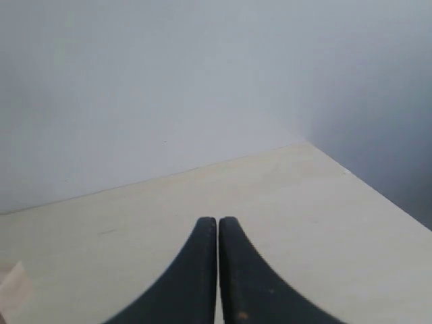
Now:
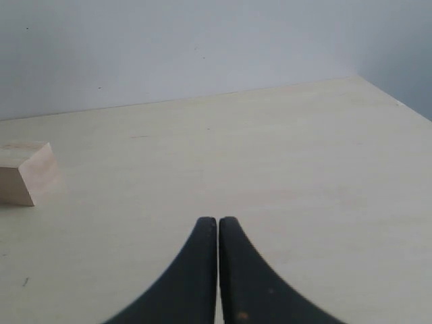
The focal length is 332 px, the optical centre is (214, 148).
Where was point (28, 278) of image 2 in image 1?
out of view
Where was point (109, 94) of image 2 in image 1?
[75, 185]
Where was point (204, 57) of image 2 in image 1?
[166, 142]
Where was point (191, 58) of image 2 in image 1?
[154, 144]
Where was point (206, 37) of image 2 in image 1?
[166, 125]
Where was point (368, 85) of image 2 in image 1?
[318, 151]
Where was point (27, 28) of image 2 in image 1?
out of view
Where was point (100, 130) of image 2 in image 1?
[69, 227]
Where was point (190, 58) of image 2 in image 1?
[153, 144]
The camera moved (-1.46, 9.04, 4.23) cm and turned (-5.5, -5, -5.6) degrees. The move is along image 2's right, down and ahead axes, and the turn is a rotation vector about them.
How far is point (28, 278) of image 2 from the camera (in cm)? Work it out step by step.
Match in image 1: out of view, so can't triangulate
Depth ≈ 33.2 cm
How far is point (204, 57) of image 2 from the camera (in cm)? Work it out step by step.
Match in image 1: (166, 142)
Lens distortion: small
Corrected for the turn = (166, 142) rotated by (5.5, 5, 5.6) degrees = (197, 107)
Shift in y = 107 − 57 = 50 px
Pixels from centre = 107 − 148 = -41 px
Depth = (focal length × move down − pixels from centre × move ahead) / shift = (332 × 9.04 − (-41) × 4.23) / 50 = (3001.28 − (-173.43)) / 50 = 3174.71 / 50 = 63.5 cm
